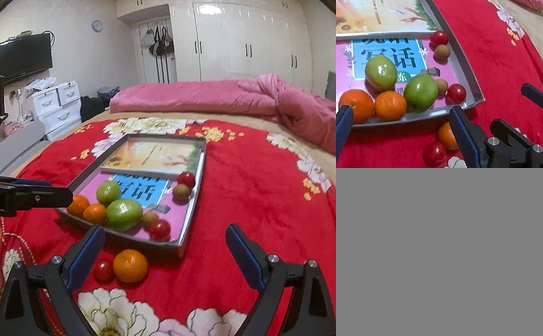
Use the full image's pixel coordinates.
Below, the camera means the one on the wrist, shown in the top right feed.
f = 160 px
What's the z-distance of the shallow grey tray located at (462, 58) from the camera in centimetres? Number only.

27.6

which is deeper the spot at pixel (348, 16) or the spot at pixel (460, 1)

spot at pixel (460, 1)

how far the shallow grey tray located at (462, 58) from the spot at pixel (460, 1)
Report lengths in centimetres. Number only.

22.8

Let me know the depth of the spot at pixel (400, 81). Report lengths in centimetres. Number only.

23.0

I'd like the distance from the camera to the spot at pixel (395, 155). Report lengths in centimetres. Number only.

18.3

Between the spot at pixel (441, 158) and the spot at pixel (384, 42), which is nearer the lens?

spot at pixel (441, 158)

